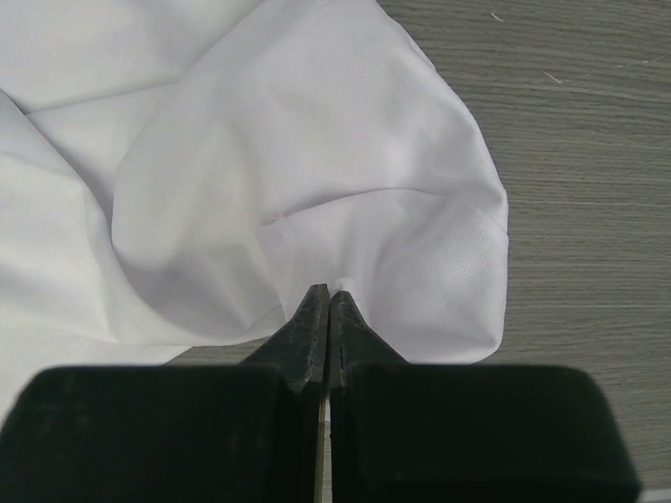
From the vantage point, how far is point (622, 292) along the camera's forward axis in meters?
0.271

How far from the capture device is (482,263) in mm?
175

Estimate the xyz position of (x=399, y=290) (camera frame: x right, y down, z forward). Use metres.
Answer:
(0.027, 0.017, 0.180)

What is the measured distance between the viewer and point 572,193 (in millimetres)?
248

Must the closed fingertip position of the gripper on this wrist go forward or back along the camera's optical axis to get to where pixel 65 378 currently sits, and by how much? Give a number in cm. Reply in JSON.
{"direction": "back", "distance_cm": 11.6}

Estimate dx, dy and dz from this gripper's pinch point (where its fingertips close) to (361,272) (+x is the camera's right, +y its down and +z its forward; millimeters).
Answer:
(14, -8, 35)

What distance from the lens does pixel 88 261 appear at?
0.195 metres

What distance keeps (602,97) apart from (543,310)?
0.132 meters

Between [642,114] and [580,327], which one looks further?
[580,327]

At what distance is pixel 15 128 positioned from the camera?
0.176 m

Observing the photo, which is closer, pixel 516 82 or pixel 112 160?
pixel 112 160

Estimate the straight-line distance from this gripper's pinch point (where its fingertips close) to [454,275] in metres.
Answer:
0.059

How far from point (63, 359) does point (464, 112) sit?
235 mm

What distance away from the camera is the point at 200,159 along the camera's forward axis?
179 millimetres

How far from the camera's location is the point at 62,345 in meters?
0.211

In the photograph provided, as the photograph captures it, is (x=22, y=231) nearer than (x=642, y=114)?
Yes

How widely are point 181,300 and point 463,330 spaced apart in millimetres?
131

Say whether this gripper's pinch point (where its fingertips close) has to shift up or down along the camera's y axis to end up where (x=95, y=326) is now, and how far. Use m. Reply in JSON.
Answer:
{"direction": "down", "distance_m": 0.020}

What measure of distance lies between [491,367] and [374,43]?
0.163 meters

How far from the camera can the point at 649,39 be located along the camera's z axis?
0.771 ft

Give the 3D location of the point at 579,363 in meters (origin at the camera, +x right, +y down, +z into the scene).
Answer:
(0.165, 0.077, 0.277)

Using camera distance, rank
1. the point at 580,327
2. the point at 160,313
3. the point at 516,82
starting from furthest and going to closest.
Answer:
1. the point at 580,327
2. the point at 516,82
3. the point at 160,313

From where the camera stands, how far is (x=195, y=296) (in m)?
0.199

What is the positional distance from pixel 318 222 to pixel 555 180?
6.03 inches

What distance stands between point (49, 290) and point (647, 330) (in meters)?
0.366

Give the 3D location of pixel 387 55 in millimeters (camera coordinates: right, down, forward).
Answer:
(21, -81, 168)

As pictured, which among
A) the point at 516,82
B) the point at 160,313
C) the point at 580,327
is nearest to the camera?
the point at 160,313
